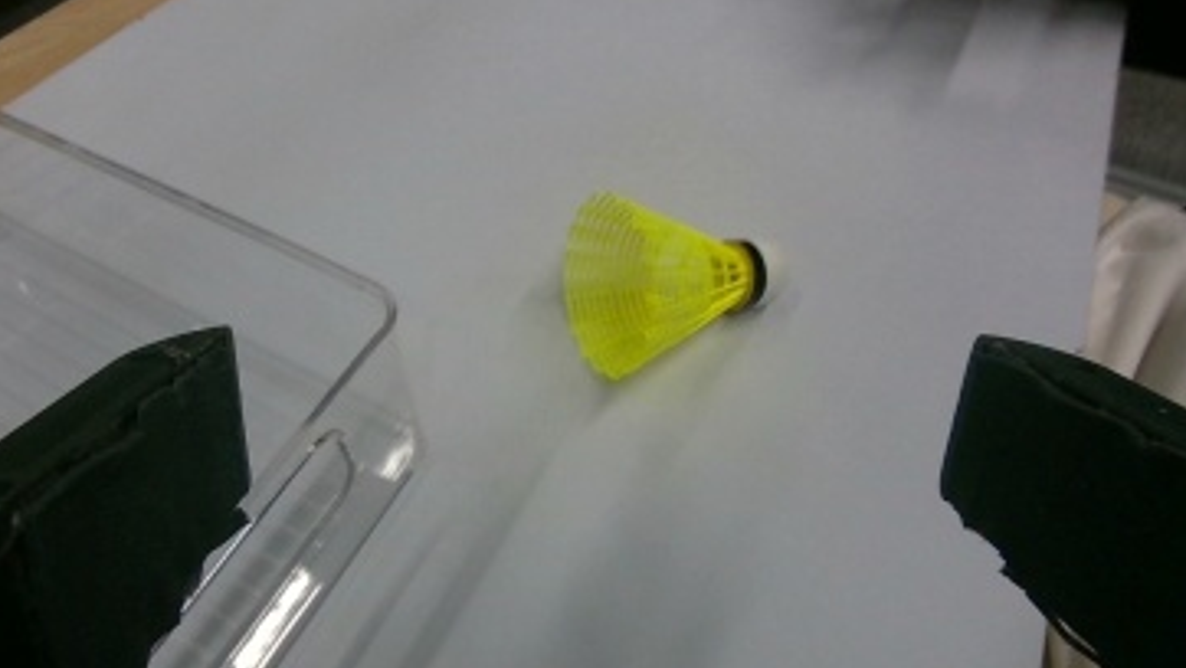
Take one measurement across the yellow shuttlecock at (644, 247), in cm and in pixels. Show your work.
Physical size ≈ 5.5 cm
Endpoints: (617, 198), (691, 333)
Size in pixels = √((691 − 617)² + (333 − 198)²) = 154 px
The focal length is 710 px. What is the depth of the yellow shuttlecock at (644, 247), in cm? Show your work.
Distance from the camera = focal length × physical size ÷ size in pixels = 710 × 5.5 ÷ 154 = 25.4 cm
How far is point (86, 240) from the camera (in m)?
0.29
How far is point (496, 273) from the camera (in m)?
0.30
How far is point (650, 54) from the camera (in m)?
0.39
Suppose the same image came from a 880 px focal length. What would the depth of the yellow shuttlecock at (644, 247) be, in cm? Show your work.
Distance from the camera = focal length × physical size ÷ size in pixels = 880 × 5.5 ÷ 154 = 31.4 cm
